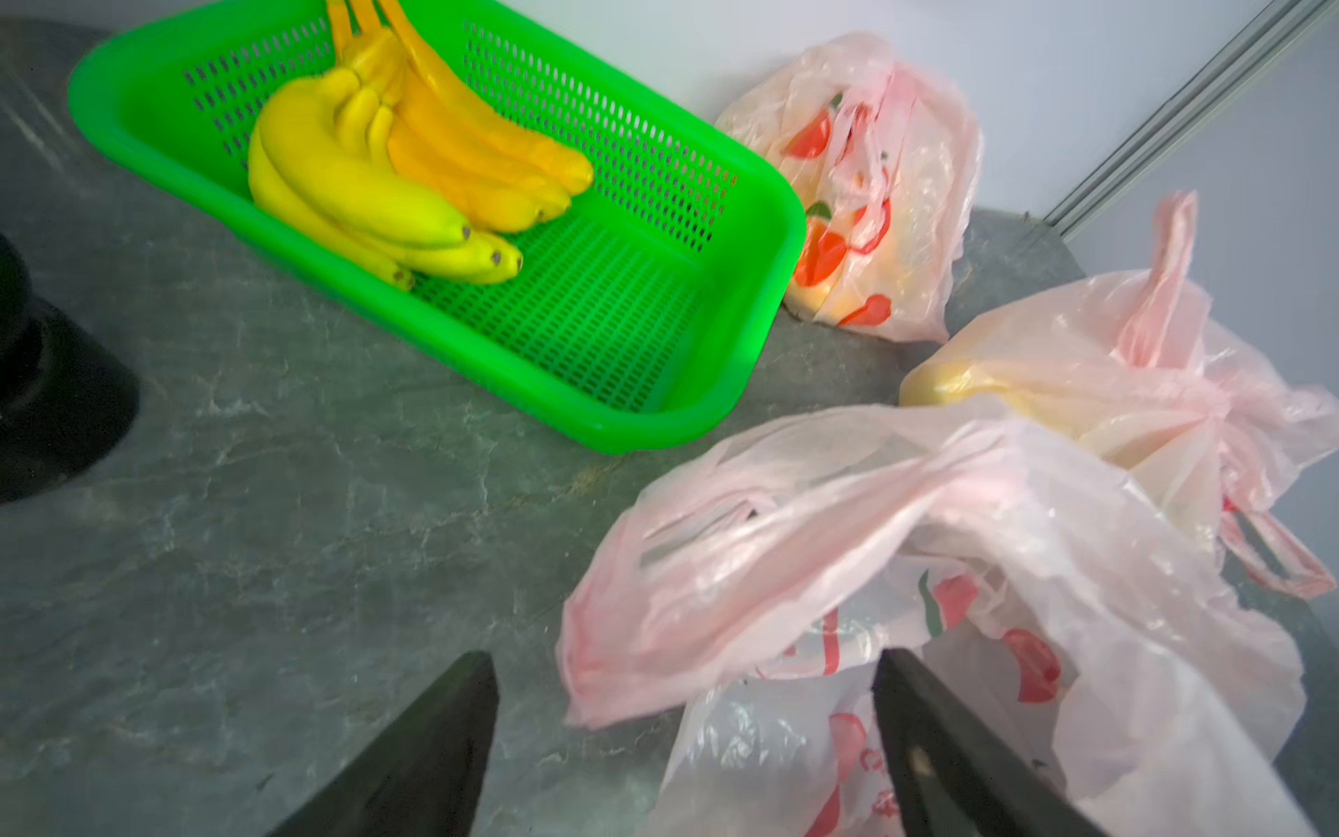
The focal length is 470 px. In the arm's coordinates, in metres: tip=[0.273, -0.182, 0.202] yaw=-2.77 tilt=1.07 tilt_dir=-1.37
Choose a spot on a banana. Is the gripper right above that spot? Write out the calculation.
Banana: pixel (374, 201)
Where the gripper would land: (568, 713)
Offset right in the picture ≈ -0.137 m
Offset up in the picture ≈ 0.210 m
Picture right, in the arm's axes = (cos(yaw), sin(yaw)) = (cos(-2.77), sin(-2.77)) = (-0.932, -0.363)
Picture up, in the arm's axes = (-sin(yaw), cos(yaw)) = (0.363, -0.932)
Move = offset right * picture right + offset up * picture up = -0.137 * (-0.932, -0.363) + 0.210 * (0.363, -0.932) = (0.204, -0.146) m
Target = tip + move = (0.273, -0.182) + (0.204, -0.146) = (0.477, -0.328) m
Distance to move = sqrt(0.204^2 + (-0.146)^2) = 0.251 m
Lined up (within 0.02 m)? 0.251 >= 0.02, so no
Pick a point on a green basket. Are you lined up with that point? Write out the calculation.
Green basket: pixel (621, 338)
Where the gripper would land: (568, 713)
Offset right in the picture ≈ 0.011 m
Offset up in the picture ≈ 0.234 m
Picture right, in the arm's axes = (cos(yaw), sin(yaw)) = (cos(-2.77), sin(-2.77)) = (-0.932, -0.363)
Picture up, in the arm's axes = (-sin(yaw), cos(yaw)) = (0.363, -0.932)
Move = offset right * picture right + offset up * picture up = 0.011 * (-0.932, -0.363) + 0.234 * (0.363, -0.932) = (0.075, -0.222) m
Target = tip + move = (0.273, -0.182) + (0.075, -0.222) = (0.348, -0.404) m
Distance to move = sqrt(0.075^2 + (-0.222)^2) = 0.234 m
Lined up (within 0.02 m)? 0.234 >= 0.02, so no
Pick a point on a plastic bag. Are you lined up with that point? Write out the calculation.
Plastic bag: pixel (867, 132)
Where the gripper would land: (568, 713)
Offset right in the picture ≈ 0.163 m
Offset up in the picture ≈ 0.350 m
Picture right, in the arm's axes = (cos(yaw), sin(yaw)) = (cos(-2.77), sin(-2.77)) = (-0.932, -0.363)
Picture up, in the arm's axes = (-sin(yaw), cos(yaw)) = (0.363, -0.932)
Move = offset right * picture right + offset up * picture up = 0.163 * (-0.932, -0.363) + 0.350 * (0.363, -0.932) = (-0.025, -0.385) m
Target = tip + move = (0.273, -0.182) + (-0.025, -0.385) = (0.248, -0.567) m
Distance to move = sqrt((-0.025)^2 + (-0.385)^2) = 0.386 m
Lined up (within 0.02 m)? 0.386 >= 0.02, so no
